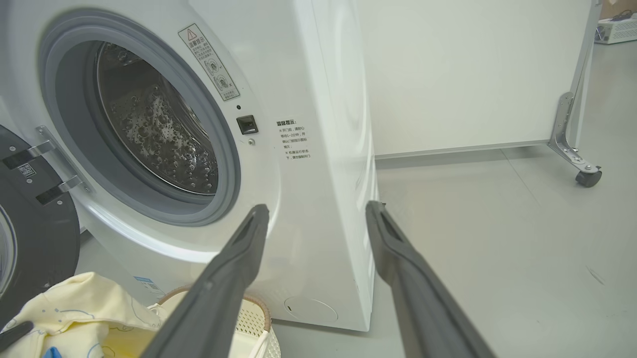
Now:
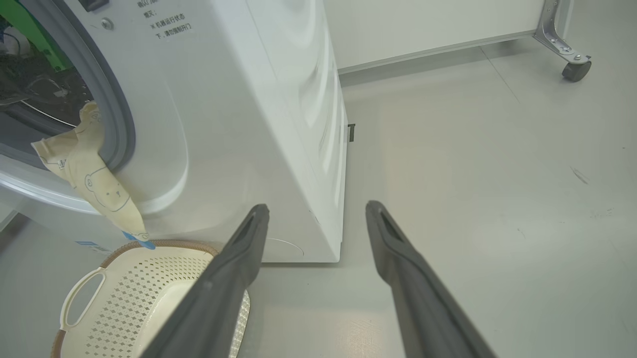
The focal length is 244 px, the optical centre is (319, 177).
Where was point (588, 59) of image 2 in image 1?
[598, 169]
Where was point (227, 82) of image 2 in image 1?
[320, 186]
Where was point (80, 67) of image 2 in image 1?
[221, 160]
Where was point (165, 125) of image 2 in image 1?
[262, 201]
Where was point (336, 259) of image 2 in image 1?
[366, 329]
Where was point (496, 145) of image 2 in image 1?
[515, 239]
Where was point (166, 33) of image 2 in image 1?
[293, 157]
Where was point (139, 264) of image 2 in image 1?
hidden
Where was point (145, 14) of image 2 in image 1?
[284, 146]
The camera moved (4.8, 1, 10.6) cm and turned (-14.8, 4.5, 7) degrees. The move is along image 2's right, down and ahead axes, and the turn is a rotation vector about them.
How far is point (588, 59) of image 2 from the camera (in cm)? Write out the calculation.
In image 1: (598, 169)
Lens distortion: too large to triangulate
Depth: about 58.0 cm
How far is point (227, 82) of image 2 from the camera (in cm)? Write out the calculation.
In image 1: (320, 186)
Lens distortion: small
Corrected for the turn = (320, 186) rotated by (14.8, -4.5, -7) degrees = (298, 123)
Parallax in x = 298 - 227 = 71 px
Pixels from centre = 298 - 319 = -21 px
Depth = (focal length * move right - pixels from centre * move ahead) / parallax = (244 * 4.8 - (-21) * 10.6) / 71 = (1171.2 - (-222.6)) / 71 = 1393.8 / 71 = 19.6 cm
